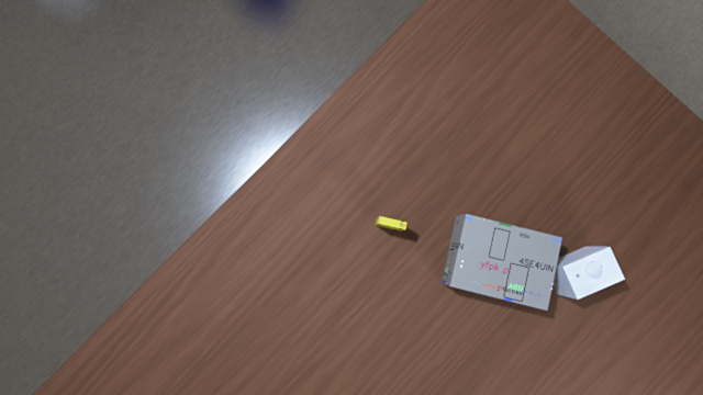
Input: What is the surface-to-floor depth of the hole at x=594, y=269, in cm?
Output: 0.3 cm
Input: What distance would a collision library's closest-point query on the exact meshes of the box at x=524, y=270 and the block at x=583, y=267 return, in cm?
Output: 0.8 cm
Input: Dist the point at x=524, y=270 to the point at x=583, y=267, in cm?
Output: 9.4 cm
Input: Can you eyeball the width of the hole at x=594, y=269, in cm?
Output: 2.8 cm
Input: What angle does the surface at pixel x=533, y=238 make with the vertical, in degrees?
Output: 90 deg
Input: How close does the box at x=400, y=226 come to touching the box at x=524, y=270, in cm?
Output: 9.1 cm
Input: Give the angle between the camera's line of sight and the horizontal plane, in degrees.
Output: 85 deg
